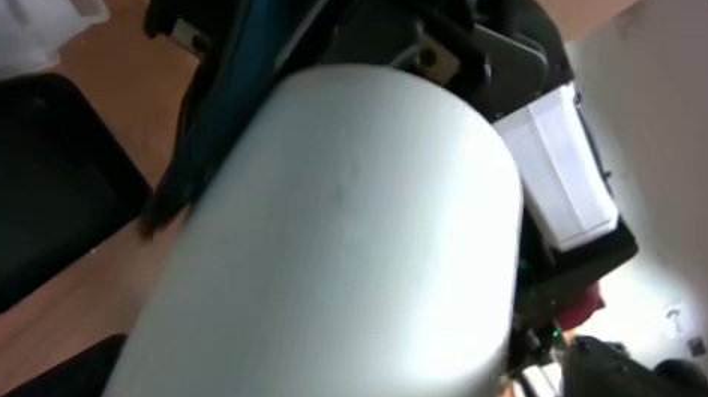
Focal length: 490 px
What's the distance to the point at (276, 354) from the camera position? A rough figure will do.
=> 7 cm from the camera.
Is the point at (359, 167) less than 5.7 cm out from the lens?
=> no
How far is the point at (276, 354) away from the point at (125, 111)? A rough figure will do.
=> Approximately 71 cm.
